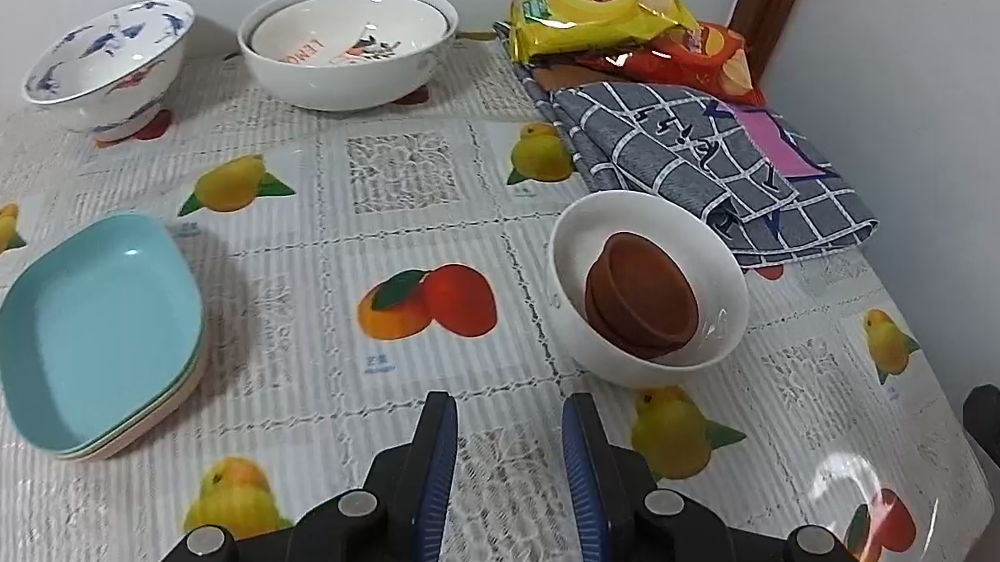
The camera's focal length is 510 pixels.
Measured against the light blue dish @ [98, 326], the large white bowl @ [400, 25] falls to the right in the image.
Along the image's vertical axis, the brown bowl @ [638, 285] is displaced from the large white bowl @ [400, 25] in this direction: down.
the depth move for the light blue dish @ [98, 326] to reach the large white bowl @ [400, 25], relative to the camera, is farther
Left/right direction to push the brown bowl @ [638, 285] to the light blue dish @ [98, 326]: left.
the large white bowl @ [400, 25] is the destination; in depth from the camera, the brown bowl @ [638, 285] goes farther
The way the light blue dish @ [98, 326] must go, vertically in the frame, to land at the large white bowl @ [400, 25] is up.
